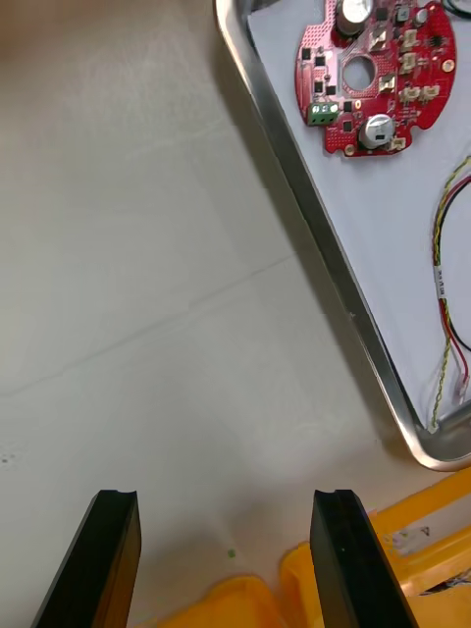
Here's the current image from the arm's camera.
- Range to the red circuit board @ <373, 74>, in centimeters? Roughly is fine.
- 23 cm.
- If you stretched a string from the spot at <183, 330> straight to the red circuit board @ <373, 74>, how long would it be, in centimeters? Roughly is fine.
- 19 cm.
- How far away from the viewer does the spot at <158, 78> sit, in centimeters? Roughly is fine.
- 22 cm.
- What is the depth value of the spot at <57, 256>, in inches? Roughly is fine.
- 9 in.
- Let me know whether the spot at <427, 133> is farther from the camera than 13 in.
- No.
